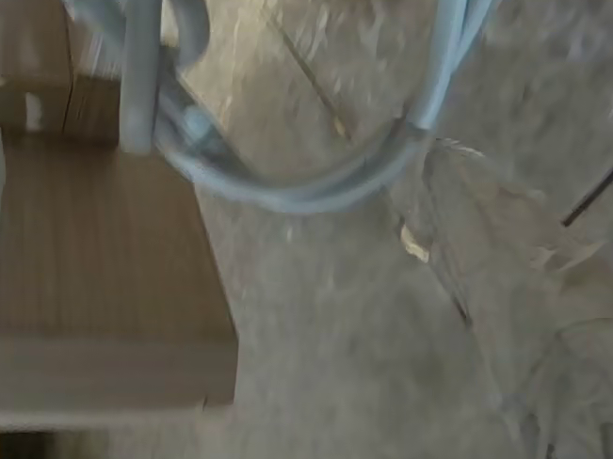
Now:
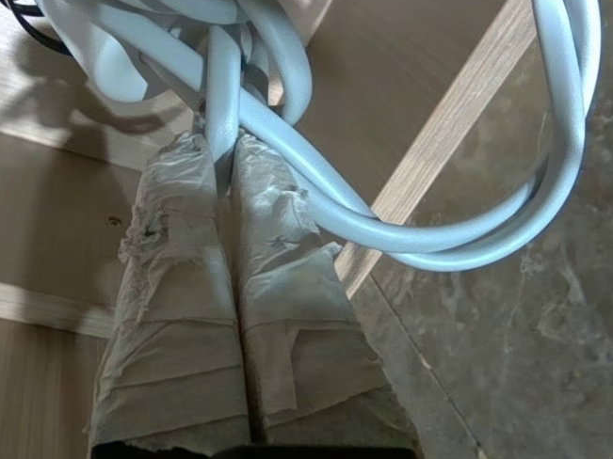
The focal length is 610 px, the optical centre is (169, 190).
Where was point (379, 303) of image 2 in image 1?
[290, 66]
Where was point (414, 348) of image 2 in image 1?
[329, 112]
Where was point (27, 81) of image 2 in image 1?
out of view
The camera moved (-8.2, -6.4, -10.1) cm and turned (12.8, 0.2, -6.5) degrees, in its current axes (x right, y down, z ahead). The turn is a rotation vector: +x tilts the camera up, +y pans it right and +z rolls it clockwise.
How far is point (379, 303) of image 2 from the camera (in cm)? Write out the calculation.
In image 1: (290, 66)
Lens distortion: small
With the camera's turn undone = (290, 66) rotated by (-12.8, -0.2, 6.5) degrees = (291, 218)
Parallax in x = 291 − 379 = -88 px
Pixels from centre = 291 − 169 = 122 px
Depth = (focal length × move right − pixels from centre × move ahead) ÷ parallax = (610 × (-8.2) − 122 × (-10.1)) ÷ (-88) = (-5002 − (-1232.2)) ÷ (-88) = -3769.8 ÷ (-88) = 42.8 cm
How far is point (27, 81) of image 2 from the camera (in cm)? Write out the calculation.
In image 1: out of view, so can't triangulate
Estimated depth ≈ 34.0 cm
